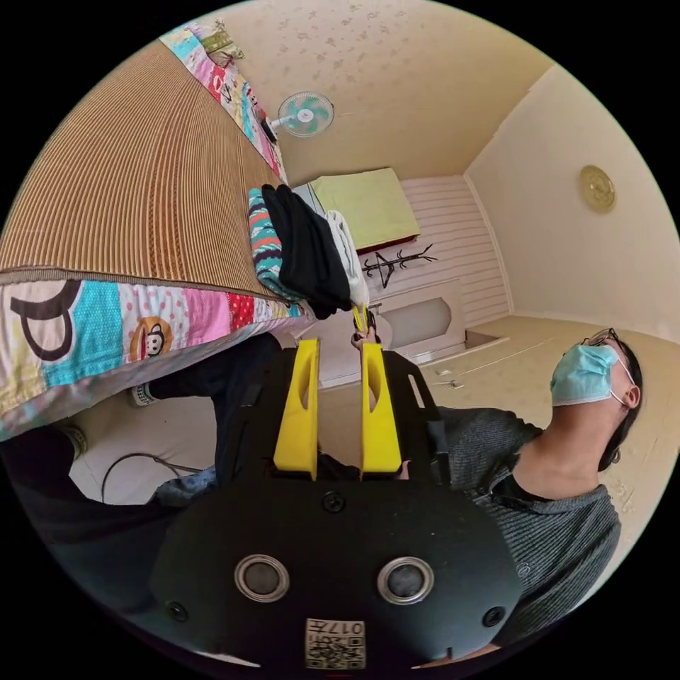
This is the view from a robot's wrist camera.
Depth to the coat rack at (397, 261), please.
6.8 feet

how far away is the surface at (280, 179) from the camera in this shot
2.9 feet

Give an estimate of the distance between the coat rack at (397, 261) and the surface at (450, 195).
4.1 feet

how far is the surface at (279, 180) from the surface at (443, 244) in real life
6.6 feet

